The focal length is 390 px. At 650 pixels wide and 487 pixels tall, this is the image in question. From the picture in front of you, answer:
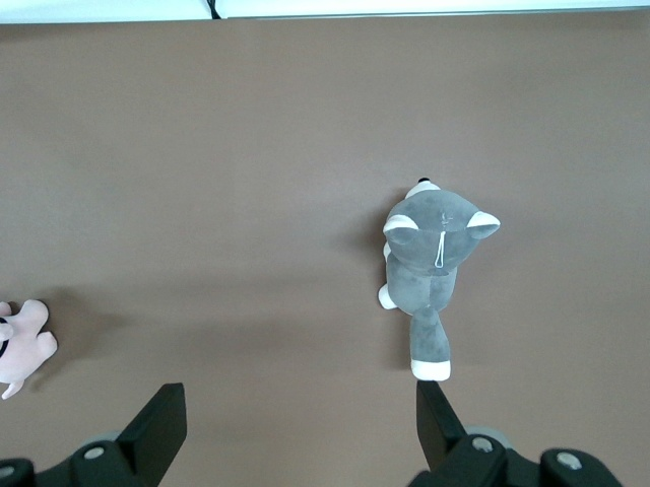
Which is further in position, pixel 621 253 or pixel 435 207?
pixel 621 253

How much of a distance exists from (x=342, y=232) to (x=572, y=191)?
375 mm

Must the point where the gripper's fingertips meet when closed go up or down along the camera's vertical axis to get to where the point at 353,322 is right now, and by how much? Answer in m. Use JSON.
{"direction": "down", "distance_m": 0.064}

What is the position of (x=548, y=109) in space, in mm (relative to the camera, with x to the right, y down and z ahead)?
(352, -217, 620)

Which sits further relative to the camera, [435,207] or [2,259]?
[2,259]

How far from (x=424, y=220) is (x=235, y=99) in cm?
35.8

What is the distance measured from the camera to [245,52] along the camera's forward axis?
2.007ft

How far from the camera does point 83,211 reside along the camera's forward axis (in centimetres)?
61.9

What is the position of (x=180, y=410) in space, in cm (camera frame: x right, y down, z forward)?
(-5.5, 6.2, 14.7)

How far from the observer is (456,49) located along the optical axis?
615 mm

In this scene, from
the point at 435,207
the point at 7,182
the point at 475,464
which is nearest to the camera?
the point at 475,464

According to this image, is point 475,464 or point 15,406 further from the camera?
point 15,406

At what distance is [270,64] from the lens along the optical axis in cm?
61.3

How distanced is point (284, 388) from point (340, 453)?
0.143 meters

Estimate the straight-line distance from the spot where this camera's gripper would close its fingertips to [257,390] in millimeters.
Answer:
513

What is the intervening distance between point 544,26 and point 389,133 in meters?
0.298

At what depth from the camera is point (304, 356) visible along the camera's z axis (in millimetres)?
633

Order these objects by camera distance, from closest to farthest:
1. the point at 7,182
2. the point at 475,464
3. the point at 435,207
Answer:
the point at 475,464, the point at 435,207, the point at 7,182

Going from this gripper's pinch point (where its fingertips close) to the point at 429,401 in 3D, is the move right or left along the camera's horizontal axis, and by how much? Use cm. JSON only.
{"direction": "right", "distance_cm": 4.5}

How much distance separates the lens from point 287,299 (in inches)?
24.76

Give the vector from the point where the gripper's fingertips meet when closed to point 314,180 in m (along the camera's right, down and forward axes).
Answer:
(-0.010, -0.163, 0.457)

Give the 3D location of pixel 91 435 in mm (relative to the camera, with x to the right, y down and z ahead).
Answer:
(-384, 311, 634)

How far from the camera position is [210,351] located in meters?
0.631

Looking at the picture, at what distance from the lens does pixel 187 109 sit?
614mm

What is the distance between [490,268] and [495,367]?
0.163 meters

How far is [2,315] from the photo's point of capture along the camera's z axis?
1.962ft

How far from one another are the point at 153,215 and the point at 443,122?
48.1cm
